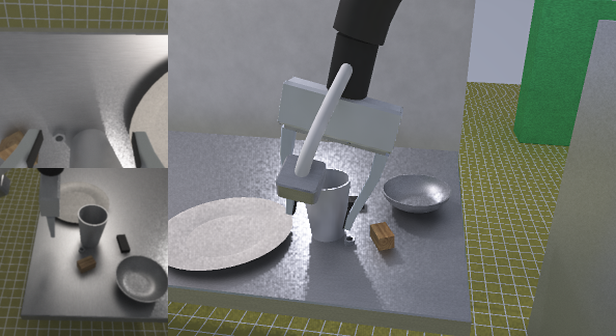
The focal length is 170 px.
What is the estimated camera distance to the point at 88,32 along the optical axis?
18.7 centimetres

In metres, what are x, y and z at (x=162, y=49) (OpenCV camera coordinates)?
(0.096, -0.042, 0.205)

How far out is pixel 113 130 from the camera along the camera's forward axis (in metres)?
0.255

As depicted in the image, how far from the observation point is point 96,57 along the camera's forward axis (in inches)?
7.85

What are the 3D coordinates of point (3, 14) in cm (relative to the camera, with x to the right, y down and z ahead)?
(-31.4, -27.7, 71.4)

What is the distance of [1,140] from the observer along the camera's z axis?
234 mm

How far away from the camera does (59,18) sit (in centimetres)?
74.6

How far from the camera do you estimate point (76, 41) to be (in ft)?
0.617

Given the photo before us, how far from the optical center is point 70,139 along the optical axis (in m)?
0.251

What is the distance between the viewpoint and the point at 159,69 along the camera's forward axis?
0.218m

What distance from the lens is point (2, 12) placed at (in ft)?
2.329
